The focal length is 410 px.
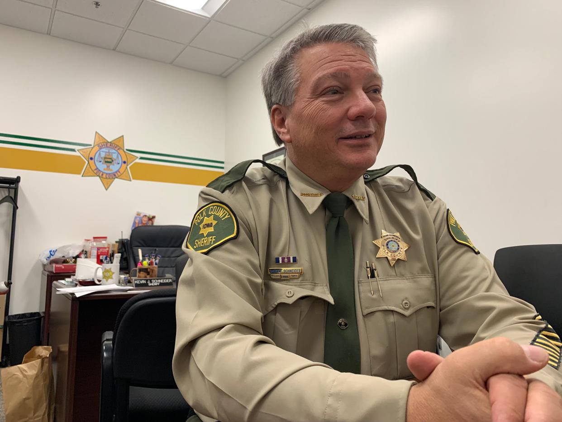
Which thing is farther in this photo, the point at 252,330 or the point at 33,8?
the point at 33,8

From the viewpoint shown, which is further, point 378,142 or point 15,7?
point 15,7

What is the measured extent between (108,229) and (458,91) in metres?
3.53

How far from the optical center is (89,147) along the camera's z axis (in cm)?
423

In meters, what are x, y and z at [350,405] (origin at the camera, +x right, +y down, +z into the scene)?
(0.09, 0.27, 0.55)

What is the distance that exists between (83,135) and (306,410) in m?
4.33

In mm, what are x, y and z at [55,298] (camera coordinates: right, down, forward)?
(-1397, 540, 2510)

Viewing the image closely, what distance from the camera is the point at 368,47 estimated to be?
1082 millimetres

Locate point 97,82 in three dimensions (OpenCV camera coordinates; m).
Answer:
(-1.97, -1.37, 4.34)

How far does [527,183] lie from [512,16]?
2.94 feet

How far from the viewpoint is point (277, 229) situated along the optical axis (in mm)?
959

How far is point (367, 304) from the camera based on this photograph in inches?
35.9

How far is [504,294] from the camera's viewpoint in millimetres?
951

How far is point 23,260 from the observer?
3.84m

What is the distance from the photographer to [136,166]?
4.50m

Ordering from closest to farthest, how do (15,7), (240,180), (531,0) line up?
(240,180) < (531,0) < (15,7)

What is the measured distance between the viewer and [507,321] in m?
0.88

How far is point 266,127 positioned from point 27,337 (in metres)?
2.81

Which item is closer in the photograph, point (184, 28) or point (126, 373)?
point (126, 373)

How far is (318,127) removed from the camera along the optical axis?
99 centimetres

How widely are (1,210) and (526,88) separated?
4249mm

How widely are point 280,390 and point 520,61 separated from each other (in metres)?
2.21

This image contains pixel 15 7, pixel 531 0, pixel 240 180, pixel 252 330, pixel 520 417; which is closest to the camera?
pixel 520 417
